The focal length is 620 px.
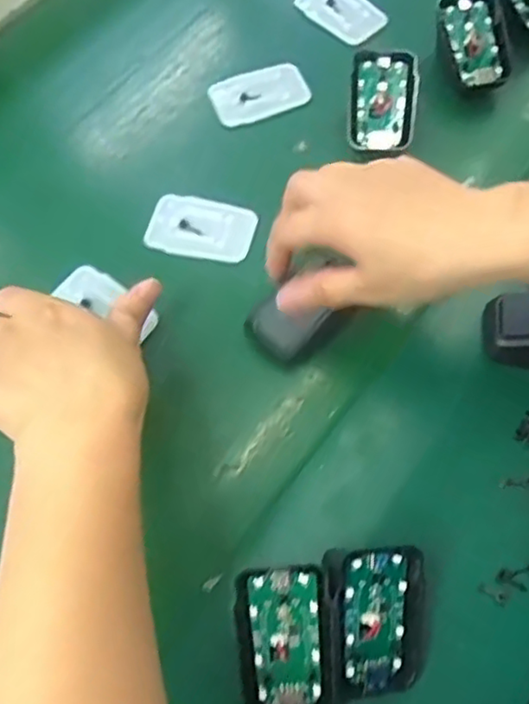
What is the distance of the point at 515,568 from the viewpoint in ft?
1.03

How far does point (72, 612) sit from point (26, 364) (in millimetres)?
121

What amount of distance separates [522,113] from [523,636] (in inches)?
14.90

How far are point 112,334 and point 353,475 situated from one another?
0.492 ft

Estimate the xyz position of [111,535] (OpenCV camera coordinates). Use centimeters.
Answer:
(-6.0, 7.3, 24.7)

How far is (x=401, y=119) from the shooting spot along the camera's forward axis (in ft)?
1.39

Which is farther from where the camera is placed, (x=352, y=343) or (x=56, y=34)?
(x=56, y=34)

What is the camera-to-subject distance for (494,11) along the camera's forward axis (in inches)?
17.59

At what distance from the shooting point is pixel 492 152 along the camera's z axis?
0.50 metres

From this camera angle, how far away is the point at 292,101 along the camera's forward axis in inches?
18.33

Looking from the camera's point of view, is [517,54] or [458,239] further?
[517,54]

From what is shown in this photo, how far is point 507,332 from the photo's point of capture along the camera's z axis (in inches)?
13.69

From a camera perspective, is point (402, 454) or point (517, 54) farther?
point (517, 54)

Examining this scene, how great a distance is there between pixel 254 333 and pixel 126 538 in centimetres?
15.1

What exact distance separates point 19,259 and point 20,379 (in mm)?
276

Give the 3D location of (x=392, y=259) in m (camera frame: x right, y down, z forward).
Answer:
(0.061, -0.043, 0.293)

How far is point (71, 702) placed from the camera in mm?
200

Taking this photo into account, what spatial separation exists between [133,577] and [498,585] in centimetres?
19.0

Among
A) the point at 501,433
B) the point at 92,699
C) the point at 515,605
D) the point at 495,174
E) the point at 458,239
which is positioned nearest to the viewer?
the point at 92,699

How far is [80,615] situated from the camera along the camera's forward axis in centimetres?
22.3

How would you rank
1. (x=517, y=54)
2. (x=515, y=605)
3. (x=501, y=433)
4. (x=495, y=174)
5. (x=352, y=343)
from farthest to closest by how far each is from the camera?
1. (x=495, y=174)
2. (x=517, y=54)
3. (x=352, y=343)
4. (x=501, y=433)
5. (x=515, y=605)

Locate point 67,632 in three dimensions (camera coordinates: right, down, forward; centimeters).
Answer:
(-6.9, 9.9, 21.7)

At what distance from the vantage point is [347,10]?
0.50 metres
